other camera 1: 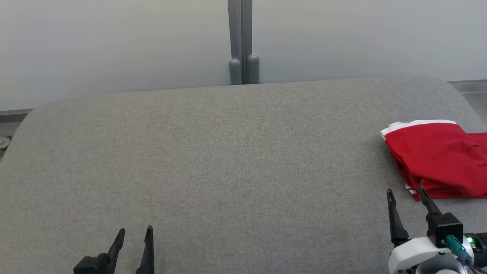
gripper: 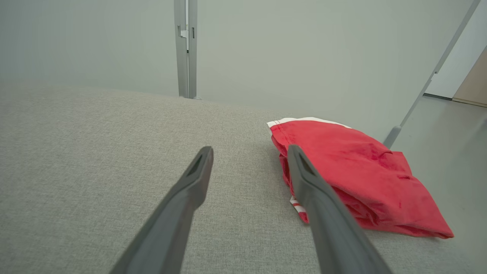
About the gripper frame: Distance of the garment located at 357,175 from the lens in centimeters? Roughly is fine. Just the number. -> 21
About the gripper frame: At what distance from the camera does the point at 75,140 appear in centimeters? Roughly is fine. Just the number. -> 27
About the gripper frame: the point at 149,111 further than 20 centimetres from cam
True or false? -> true
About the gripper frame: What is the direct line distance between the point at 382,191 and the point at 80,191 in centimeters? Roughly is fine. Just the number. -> 34
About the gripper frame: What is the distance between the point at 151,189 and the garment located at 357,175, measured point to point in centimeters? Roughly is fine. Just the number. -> 24
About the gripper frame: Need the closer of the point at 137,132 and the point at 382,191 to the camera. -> point at 382,191
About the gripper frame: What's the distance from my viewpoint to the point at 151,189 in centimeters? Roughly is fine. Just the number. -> 22
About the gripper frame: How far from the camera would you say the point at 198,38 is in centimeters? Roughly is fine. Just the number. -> 68
